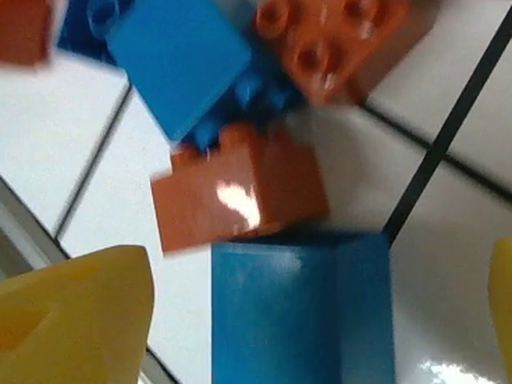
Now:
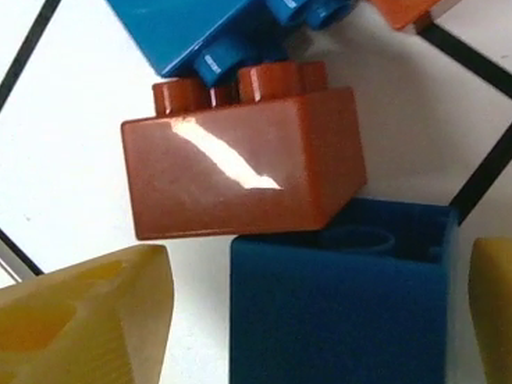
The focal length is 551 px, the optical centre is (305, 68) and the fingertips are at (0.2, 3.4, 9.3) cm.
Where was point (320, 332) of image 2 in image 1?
[266, 301]
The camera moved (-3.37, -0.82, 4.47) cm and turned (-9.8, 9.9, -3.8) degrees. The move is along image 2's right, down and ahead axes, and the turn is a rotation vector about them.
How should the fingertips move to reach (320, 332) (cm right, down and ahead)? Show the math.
In image 1: (266, 301)
Lens distortion: small
With the camera's turn undone = (266, 301) rotated by (9.8, -9.9, 3.8) degrees = (161, 195)
Disparity in x = 161 - 320 = -159 px
Pixels from centre = 161 - 305 = -144 px
Depth = (focal length * move right - pixels from centre * move ahead) / disparity = (551 * (-3.37) - (-144) * 4.47) / (-159) = (-1856.87 - (-643.68)) / (-159) = -1213.19 / (-159) = 7.6 cm
Right of the camera = (x - centre x) * depth / focal length = (320 - 305) * 7.6 / 551 = 0.2 cm
Down from the camera = (y - centre y) * depth / focal length = (332 - 68) * 7.6 / 551 = 3.6 cm
From the fingertips = (right, down, depth) - fingertips = (0.2, 3.6, 7.6) - (0.2, 3.4, 9.3) = (0.0, 0.2, -1.7) cm
Would the fingertips close on that exact spot? yes
